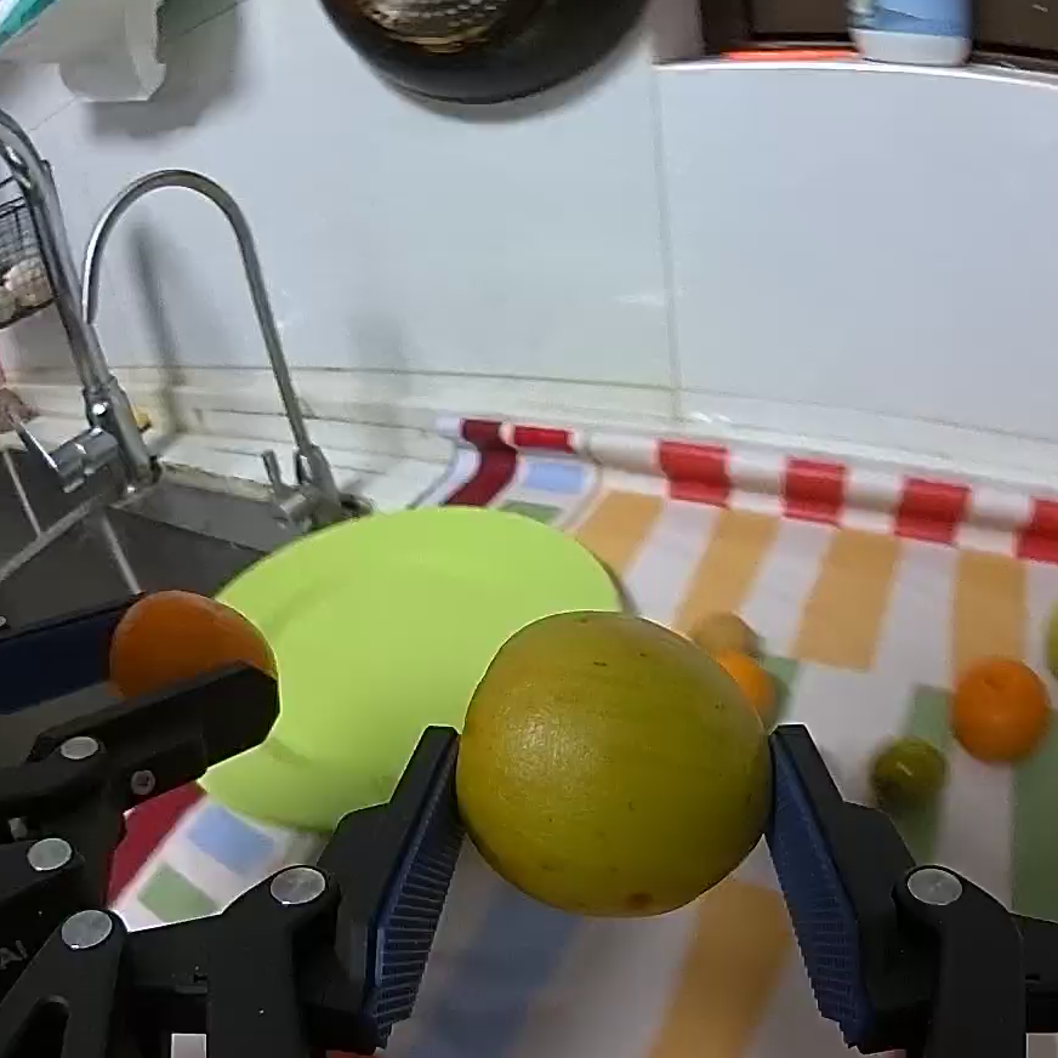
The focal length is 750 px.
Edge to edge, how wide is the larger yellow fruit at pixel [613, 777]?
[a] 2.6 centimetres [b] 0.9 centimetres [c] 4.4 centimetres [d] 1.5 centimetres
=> c
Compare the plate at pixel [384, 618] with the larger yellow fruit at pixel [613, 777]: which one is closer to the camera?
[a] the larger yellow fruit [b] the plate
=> a
